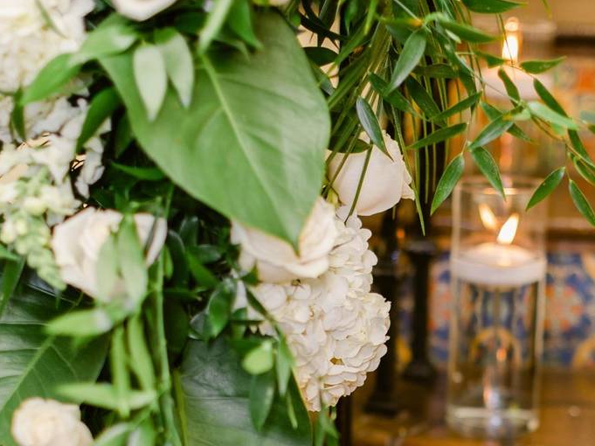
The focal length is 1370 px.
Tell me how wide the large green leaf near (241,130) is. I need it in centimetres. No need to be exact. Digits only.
13
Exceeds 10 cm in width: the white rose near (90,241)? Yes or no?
No
